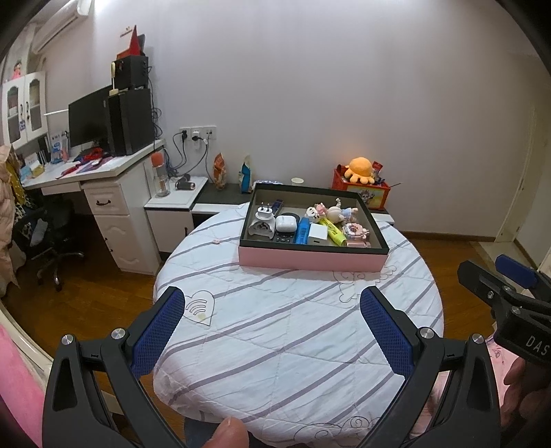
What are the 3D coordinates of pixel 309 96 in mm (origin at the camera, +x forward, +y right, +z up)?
(1060, 226, 762)

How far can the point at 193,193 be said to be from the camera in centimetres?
116.4

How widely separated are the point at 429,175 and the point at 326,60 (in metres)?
1.14

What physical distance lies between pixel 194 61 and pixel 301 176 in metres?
1.02

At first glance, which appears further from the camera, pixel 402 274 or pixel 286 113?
pixel 286 113

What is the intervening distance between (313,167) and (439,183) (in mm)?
1110

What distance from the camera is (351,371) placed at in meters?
0.22

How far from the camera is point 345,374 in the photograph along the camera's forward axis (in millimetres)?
221

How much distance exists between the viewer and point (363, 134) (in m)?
1.17

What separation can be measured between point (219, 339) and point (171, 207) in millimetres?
957

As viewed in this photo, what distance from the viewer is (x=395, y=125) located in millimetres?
1110

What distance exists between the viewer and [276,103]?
1095 millimetres

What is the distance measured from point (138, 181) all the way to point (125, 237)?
32.4cm

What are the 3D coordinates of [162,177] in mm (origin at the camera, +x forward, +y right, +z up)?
(1077, -616, 282)

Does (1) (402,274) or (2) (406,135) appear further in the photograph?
(2) (406,135)

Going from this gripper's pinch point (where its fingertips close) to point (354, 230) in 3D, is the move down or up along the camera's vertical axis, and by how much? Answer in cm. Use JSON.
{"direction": "up", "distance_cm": 2.7}

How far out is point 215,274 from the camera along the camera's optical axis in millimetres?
361

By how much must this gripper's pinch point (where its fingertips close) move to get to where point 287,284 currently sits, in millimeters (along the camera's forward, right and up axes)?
(225, 30, -64)

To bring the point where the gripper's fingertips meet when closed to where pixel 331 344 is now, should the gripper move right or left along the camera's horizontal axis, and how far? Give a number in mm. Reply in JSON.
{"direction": "right", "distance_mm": 88}

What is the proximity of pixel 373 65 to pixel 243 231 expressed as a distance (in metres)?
1.30

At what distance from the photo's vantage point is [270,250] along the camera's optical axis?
36.2 centimetres

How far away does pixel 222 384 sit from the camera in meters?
0.21

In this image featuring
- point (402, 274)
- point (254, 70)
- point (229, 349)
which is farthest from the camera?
point (254, 70)

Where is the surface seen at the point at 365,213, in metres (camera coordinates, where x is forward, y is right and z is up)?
(0.474, 0.228, 0.031)

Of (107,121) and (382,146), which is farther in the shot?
(382,146)

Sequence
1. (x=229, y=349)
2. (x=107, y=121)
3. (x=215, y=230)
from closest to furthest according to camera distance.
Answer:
(x=229, y=349), (x=215, y=230), (x=107, y=121)

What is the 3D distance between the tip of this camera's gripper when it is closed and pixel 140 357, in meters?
0.09
